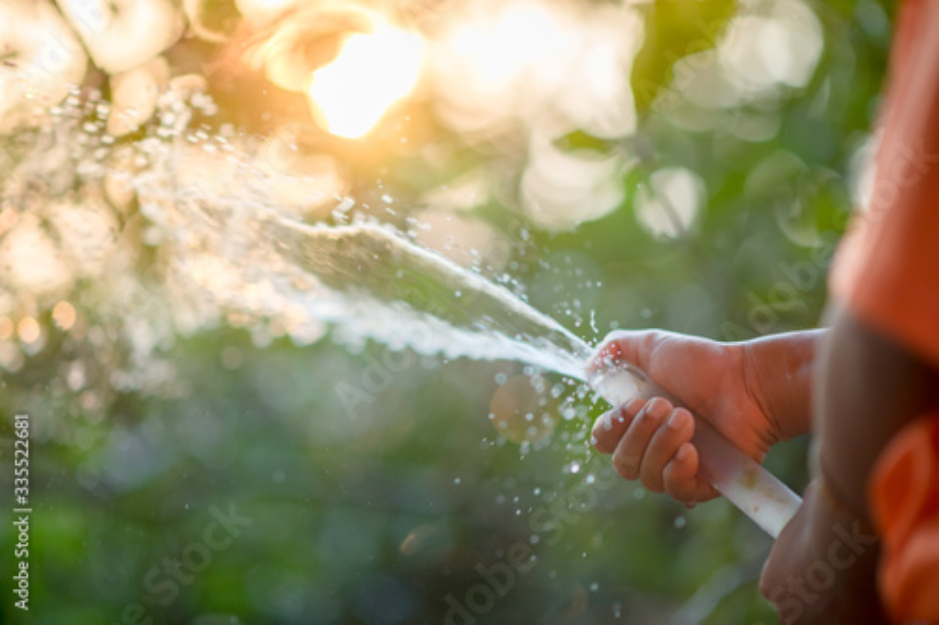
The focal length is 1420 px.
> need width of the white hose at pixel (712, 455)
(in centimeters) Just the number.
2.6
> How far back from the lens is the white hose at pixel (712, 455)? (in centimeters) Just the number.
88.2
